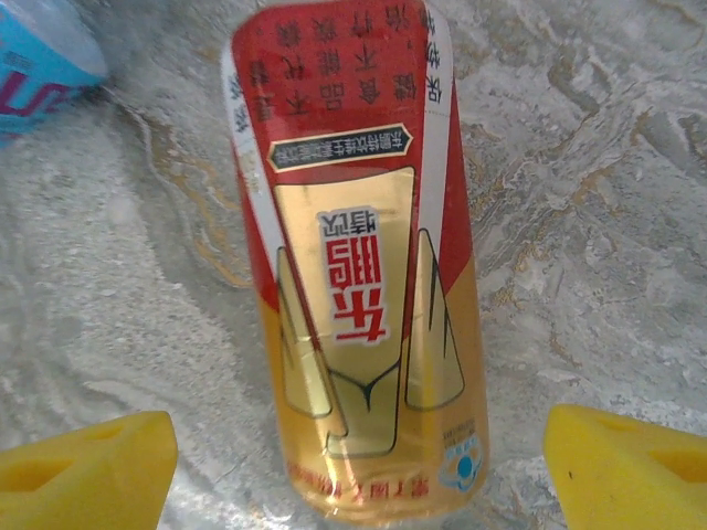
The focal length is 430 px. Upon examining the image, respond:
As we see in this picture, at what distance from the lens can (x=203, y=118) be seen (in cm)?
17.7

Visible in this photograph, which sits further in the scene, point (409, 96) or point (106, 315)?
point (106, 315)

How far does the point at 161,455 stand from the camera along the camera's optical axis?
88 mm

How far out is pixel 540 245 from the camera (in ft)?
0.561

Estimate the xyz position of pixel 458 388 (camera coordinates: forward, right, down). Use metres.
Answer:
(0.113, 0.027, 0.032)

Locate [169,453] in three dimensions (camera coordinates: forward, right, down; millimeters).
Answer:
(92, -40, 40)

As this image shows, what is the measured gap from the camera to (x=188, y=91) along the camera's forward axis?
0.177 meters

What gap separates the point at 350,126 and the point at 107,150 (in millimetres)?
125

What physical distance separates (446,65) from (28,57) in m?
0.126

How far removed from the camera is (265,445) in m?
0.175

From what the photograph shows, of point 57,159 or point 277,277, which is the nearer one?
point 277,277

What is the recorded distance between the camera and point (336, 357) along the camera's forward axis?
109 millimetres

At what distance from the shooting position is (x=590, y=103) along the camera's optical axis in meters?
0.171

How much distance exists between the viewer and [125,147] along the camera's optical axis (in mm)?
178

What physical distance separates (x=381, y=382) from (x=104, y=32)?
0.600 ft

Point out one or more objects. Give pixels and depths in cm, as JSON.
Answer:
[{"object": "red-and-gold labelled bottle", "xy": [354, 276], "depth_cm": 10.8}]

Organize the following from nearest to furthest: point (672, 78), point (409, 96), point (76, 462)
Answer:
point (76, 462) → point (409, 96) → point (672, 78)

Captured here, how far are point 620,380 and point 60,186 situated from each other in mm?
242
